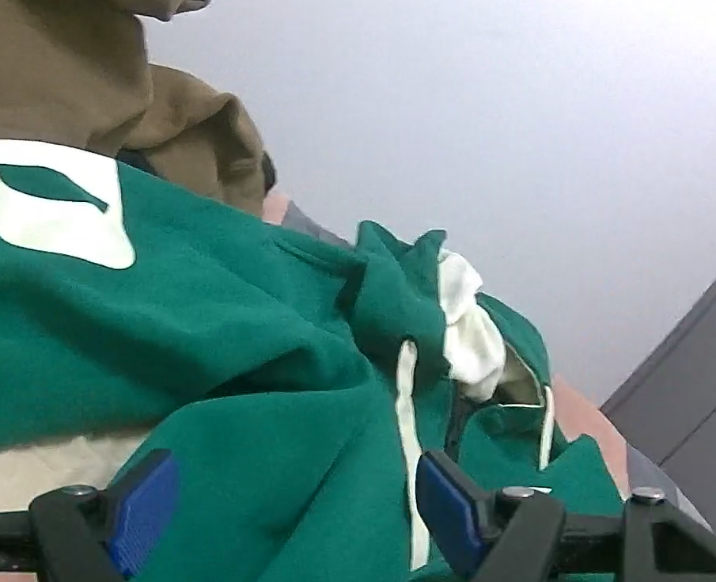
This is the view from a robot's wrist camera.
[request] Which of the green zip-up fleece hoodie seen at (0, 332) and the spot at pixel (72, 224) is at the front, depth-wise?
[reply] The green zip-up fleece hoodie seen at (0, 332)
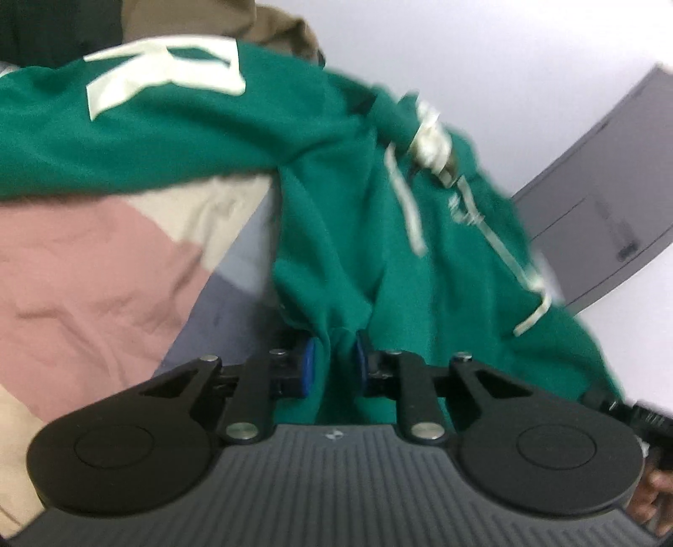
[request] Which of the grey door seen at (597, 219) and the brown garment seen at (274, 25) is at the front, depth-wise?
[reply] The brown garment
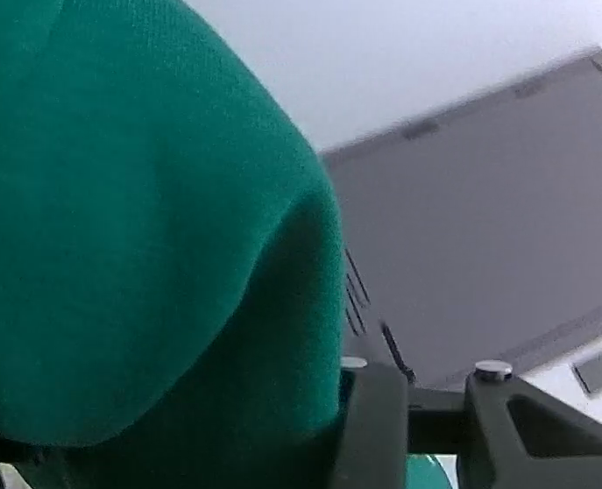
[request] Which of the spot at pixel (349, 108) and the dark grey panel seen at (563, 202) is at the front, depth-wise?
[reply] The dark grey panel seen at (563, 202)
